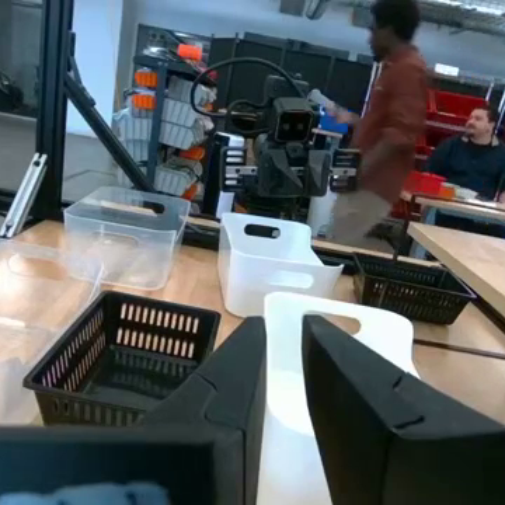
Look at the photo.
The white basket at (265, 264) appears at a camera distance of 518 mm.
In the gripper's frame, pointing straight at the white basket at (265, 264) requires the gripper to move down.
